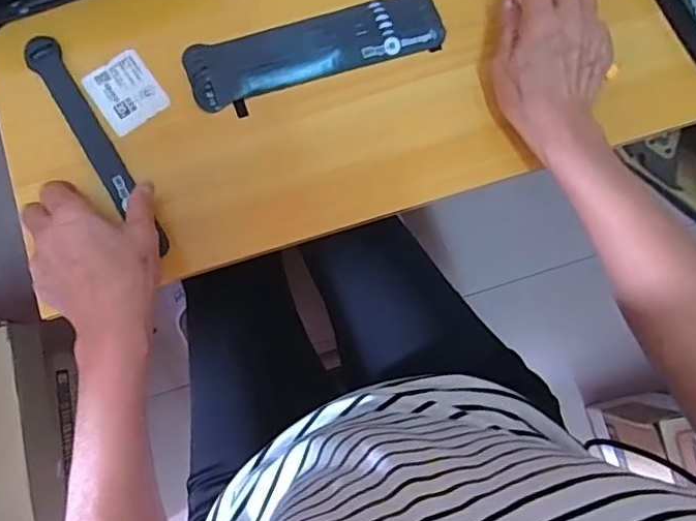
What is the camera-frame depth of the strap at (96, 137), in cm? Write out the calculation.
Edge pixels: (38, 35), (162, 255)
Physical size across the line of sight ≈ 19.3 cm
Size in pixels = √((162 - 38)² + (255 - 35)²) = 253 px
Focal length ≈ 580 px
Distance = focal length · physical size / size in pixels = 580 · 19.3 / 253 = 44.2 cm
